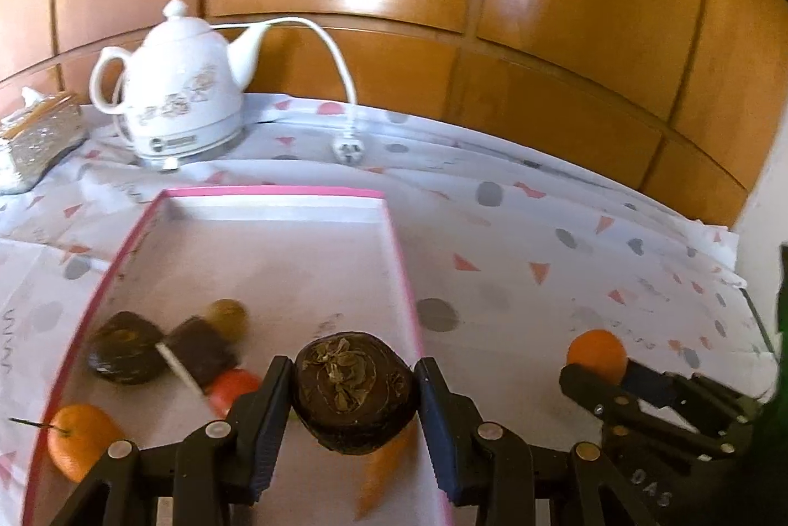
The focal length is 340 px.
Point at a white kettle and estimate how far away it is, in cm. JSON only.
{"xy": [179, 92], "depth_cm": 28.4}
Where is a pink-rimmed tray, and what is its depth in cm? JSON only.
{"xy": [267, 192], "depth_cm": 25.8}
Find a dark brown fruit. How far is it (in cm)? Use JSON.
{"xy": [354, 399], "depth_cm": 10.1}
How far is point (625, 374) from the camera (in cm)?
14.6
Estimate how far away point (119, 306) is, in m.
0.185
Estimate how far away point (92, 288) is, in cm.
20.4
